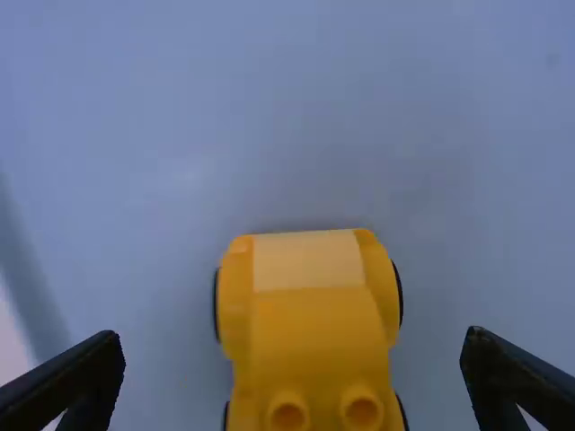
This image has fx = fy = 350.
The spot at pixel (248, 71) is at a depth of 14.4 centimetres.
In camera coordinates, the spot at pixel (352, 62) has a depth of 14.5 centimetres.
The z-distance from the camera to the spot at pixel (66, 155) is 14.1 centimetres.
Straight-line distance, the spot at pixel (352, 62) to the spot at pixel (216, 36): 5.7 centimetres.
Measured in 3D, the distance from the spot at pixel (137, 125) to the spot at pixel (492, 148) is 14.4 centimetres.
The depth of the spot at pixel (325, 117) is 14.4 centimetres.
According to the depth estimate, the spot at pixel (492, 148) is 14.2 centimetres from the camera.
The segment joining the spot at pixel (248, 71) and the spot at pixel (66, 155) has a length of 8.2 centimetres.
